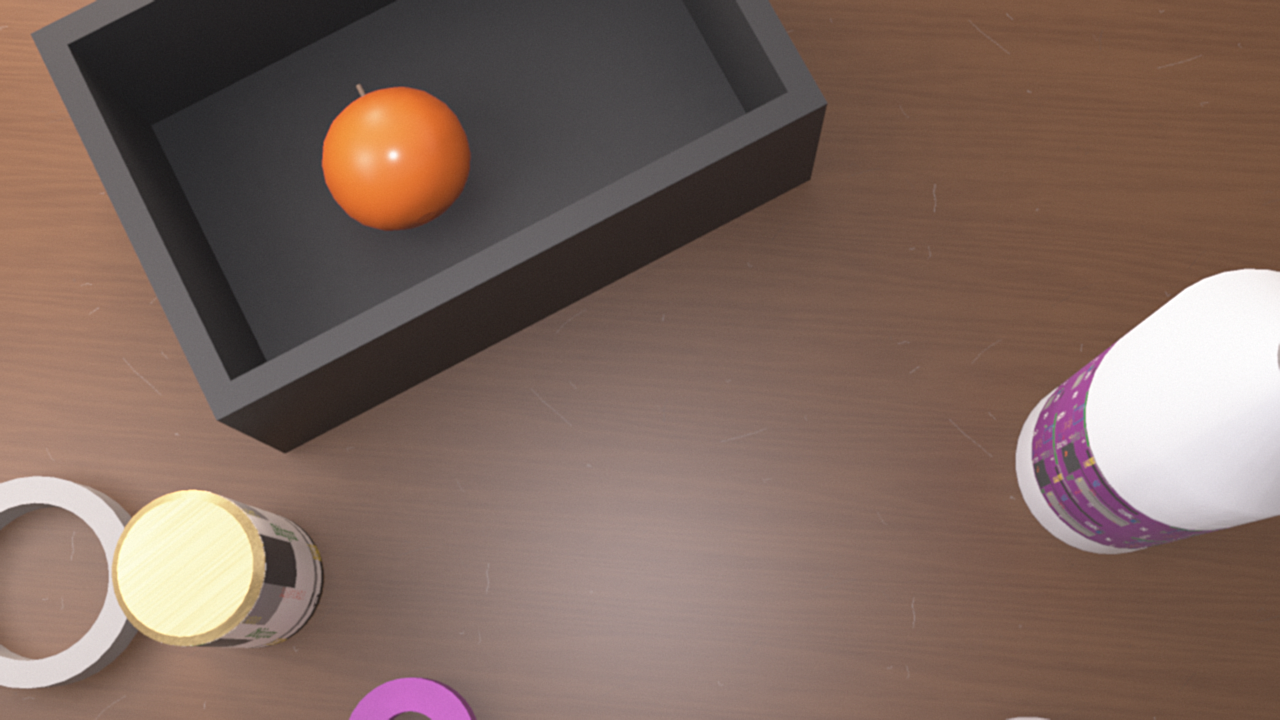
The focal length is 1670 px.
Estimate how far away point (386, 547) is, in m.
0.830
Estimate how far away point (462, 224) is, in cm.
85.4
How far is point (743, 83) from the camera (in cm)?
82.5
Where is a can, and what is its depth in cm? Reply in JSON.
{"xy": [215, 573], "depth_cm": 70.8}
